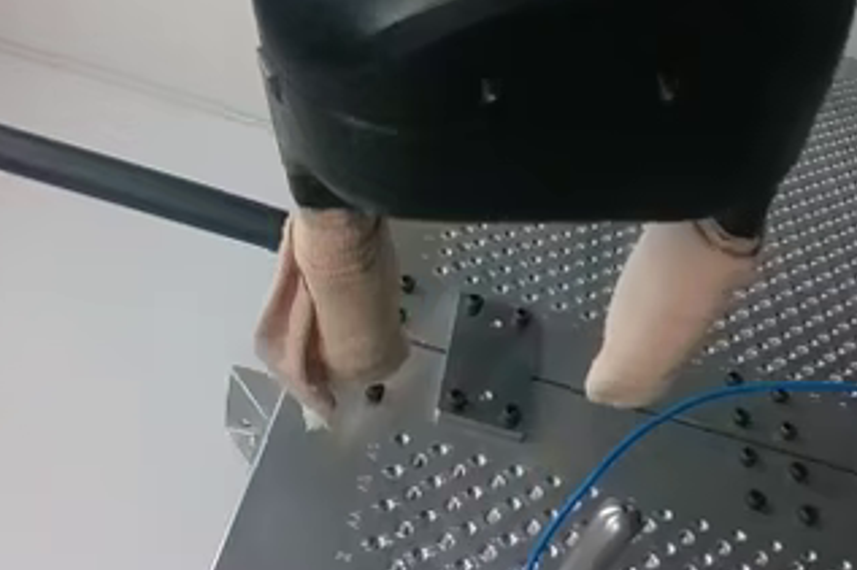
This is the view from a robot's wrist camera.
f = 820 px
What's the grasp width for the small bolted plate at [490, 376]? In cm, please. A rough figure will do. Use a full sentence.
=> The estimated width of the small bolted plate at [490, 376] is 6 cm.
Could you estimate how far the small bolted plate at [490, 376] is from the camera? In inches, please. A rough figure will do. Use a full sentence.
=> Looking through the camera, the small bolted plate at [490, 376] is about 18 in away.
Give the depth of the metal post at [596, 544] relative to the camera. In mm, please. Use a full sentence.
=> From where the picture was taken, the metal post at [596, 544] is about 217 mm away.
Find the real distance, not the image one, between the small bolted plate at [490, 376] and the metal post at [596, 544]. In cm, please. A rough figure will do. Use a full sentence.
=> The real-world distance between the small bolted plate at [490, 376] and the metal post at [596, 544] is approximately 24 cm.
